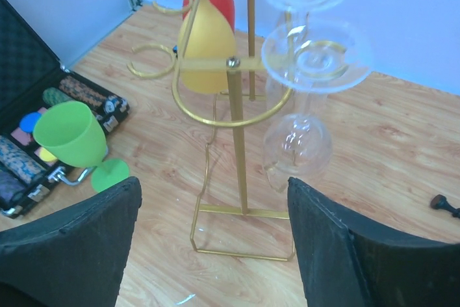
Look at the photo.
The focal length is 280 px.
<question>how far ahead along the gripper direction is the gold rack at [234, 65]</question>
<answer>Roughly 80mm.</answer>
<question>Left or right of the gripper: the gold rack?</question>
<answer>Right.</answer>
